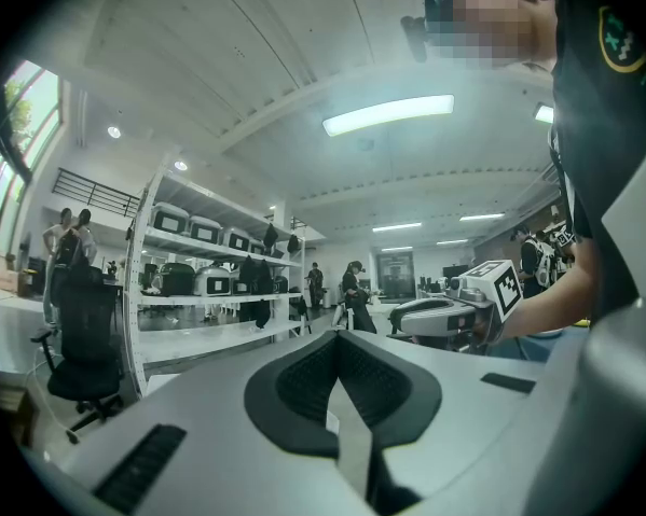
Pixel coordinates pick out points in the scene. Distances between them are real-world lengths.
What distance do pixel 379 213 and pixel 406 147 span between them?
217.1 centimetres

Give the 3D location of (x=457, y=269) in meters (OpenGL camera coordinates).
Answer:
(5.728, -0.539, -5.680)

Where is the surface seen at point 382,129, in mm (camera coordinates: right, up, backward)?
(700, 1559, -1582)

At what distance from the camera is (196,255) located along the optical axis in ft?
5.138

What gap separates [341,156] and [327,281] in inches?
182.77

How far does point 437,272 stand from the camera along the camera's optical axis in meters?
6.030

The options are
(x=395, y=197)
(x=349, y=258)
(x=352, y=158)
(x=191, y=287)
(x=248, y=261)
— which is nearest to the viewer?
(x=191, y=287)

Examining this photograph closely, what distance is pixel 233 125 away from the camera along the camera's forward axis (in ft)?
4.872

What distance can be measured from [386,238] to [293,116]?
207.38 inches

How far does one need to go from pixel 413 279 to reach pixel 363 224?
12.416 ft

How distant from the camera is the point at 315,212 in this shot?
389.7cm

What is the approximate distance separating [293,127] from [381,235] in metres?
4.701

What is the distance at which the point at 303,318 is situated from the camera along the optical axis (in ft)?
7.759

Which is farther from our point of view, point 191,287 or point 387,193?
point 387,193

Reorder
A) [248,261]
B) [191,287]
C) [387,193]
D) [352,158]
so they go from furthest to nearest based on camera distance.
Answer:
[387,193], [352,158], [248,261], [191,287]

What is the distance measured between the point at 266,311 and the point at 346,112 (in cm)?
205.8

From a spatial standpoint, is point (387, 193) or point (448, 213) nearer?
point (387, 193)

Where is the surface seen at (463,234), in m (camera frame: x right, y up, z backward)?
(5.401, 0.902, -5.018)

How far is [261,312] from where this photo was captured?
1586 millimetres

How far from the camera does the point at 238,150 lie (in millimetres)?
1897

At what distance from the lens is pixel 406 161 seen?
6.788 ft

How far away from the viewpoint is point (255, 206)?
4493mm
